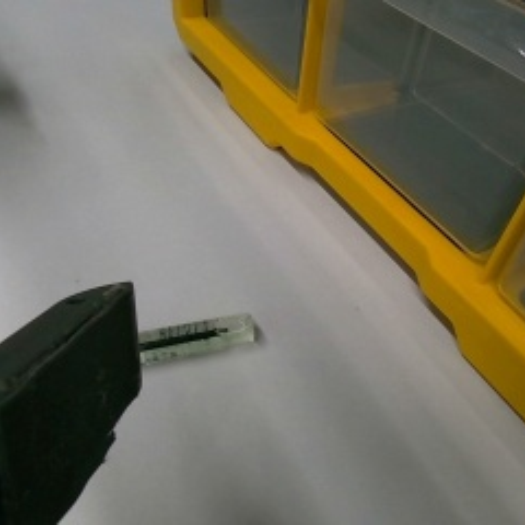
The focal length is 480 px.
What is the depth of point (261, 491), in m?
0.13
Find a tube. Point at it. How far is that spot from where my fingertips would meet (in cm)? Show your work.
Where the fingertips would meet: pixel (359, 290), depth: about 11.2 cm
Tube: pixel (191, 335), depth: about 15.8 cm
Ahead = object depth - fingertip depth = 15.8 - 11.2 = 4.6 cm
Right of the fingertips: about -5.2 cm
Down from the fingertips: about 1.8 cm
Total distance = sqrt(ahead^2 + right^2 + down^2) = sqrt(4.6^2 + (-5.2)^2 + 1.8^2) = 7.2 cm
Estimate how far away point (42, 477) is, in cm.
6.2
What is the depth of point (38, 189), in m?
0.21
